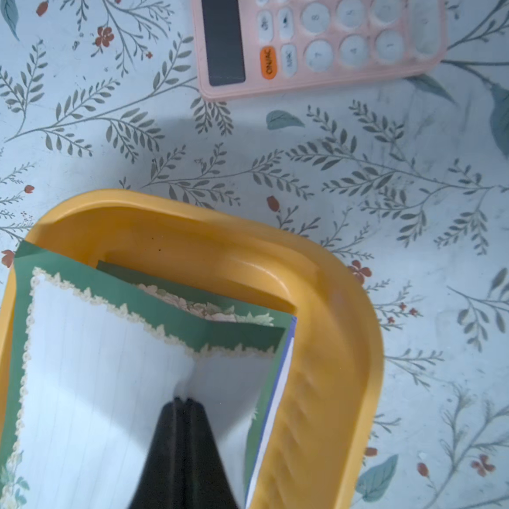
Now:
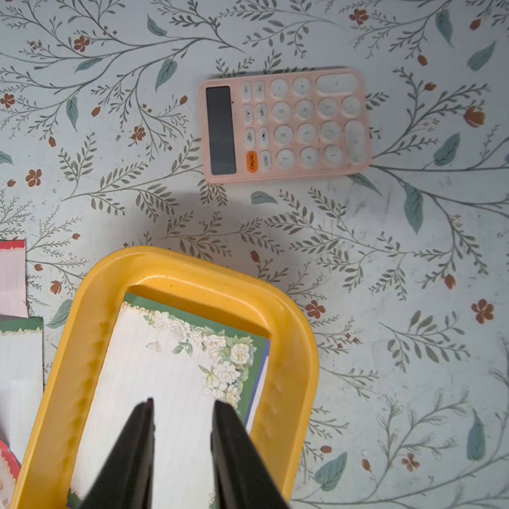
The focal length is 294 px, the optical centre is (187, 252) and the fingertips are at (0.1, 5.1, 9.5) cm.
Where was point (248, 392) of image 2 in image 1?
[268, 386]
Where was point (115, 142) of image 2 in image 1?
[72, 52]
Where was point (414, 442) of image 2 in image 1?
[489, 440]
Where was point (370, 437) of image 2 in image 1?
[429, 435]
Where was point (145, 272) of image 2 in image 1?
[121, 232]
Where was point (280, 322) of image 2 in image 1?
[311, 292]
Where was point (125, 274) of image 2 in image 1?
[94, 236]
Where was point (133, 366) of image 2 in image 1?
[108, 359]
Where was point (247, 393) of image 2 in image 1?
[267, 387]
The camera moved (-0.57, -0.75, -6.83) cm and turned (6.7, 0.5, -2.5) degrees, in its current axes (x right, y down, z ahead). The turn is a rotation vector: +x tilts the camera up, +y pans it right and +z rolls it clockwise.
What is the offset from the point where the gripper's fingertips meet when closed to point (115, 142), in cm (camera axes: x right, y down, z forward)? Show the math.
Match in image 1: (72, 52)
Lens distortion: small
With the camera's turn undone = (72, 52) rotated by (-6.7, -0.5, 2.5) degrees = (85, 94)
Shift in y = 94 − 142 = -48 px
Pixels from centre = 94 − 252 = -158 px
Depth = (focal length × move down − pixels from centre × move ahead) / shift = (294 × (-0.75) − (-158) × (-6.83)) / (-48) = (-220.5 − 1079.14) / (-48) = -1299.64 / (-48) = 27.1 cm
Right of the camera ≈ -6.6 cm
Down from the camera ≈ -9.4 cm
Offset = (right, down, depth) − fingertips = (-6.6, -9.4, 27.1) − (0.1, 5.1, 9.5) = (-6.7, -14.5, 17.6) cm
Between the fingers? no
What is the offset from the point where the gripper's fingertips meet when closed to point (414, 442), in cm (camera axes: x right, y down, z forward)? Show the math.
Match in image 1: (489, 440)
Lens distortion: small
With the camera's turn undone = (489, 440) rotated by (-6.7, -0.5, 2.5) degrees = (501, 505)
Shift in x = 501 − 414 = 87 px
Pixels from centre = 501 − 187 = 314 px
Depth = (focal length × move right − pixels from centre × move ahead) / shift = (294 × (-0.57) − 314 × (-6.83)) / 87 = (-167.58 − (-2144.62)) / 87 = 1977.04 / 87 = 22.7 cm
Right of the camera ≈ 17.6 cm
Down from the camera ≈ 13.7 cm
Offset = (right, down, depth) − fingertips = (17.6, 13.7, 22.7) − (0.1, 5.1, 9.5) = (17.5, 8.6, 13.2) cm
Between the fingers? no
